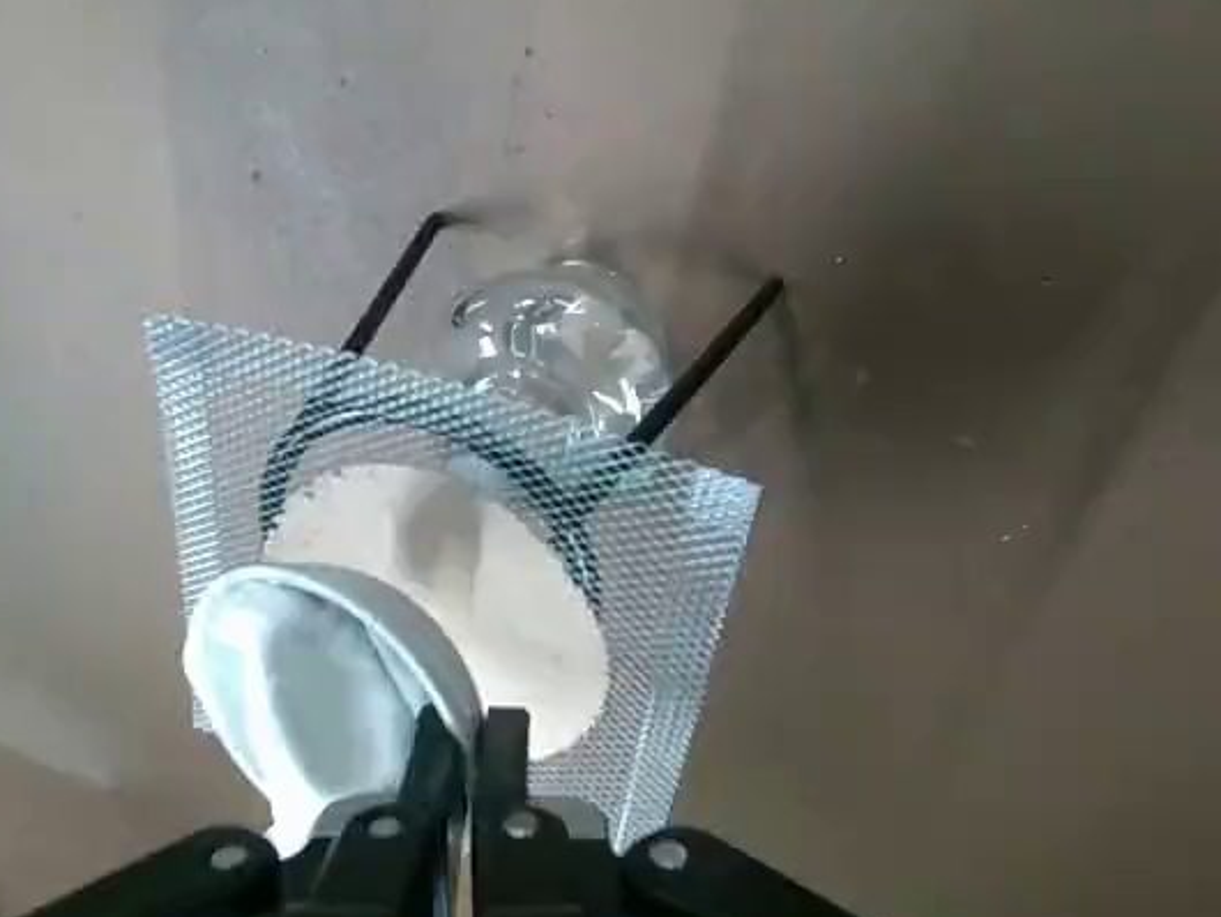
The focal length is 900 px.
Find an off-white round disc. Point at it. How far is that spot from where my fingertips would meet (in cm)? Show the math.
Where the fingertips would meet: at (479, 749), depth ≈ 15.6 cm
Off-white round disc: at (411, 526), depth ≈ 17.2 cm
Forward = object depth − fingertip depth = 17.2 − 15.6 = 1.6 cm
Right of the fingertips ≈ -1.4 cm
Down from the fingertips ≈ -3.7 cm
Total distance = √(forward² + right² + down²) = √(1.6² + (-1.4)² + (-3.7)²) = 4.3 cm
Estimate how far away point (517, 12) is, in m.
0.253
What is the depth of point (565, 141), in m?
0.267
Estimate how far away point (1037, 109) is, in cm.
22.2
